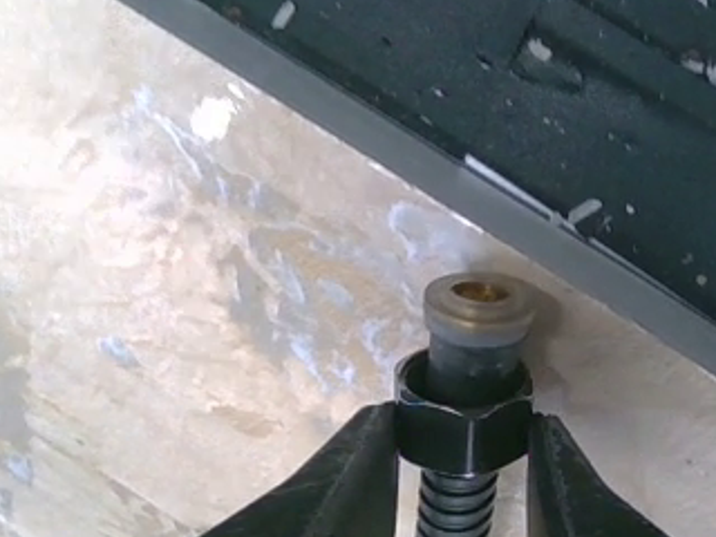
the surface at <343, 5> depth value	6 inches
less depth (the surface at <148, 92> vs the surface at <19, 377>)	the surface at <148, 92>
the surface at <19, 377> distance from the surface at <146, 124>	3 inches
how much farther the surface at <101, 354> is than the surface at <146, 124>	1 inch
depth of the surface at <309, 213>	6 inches
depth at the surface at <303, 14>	6 inches
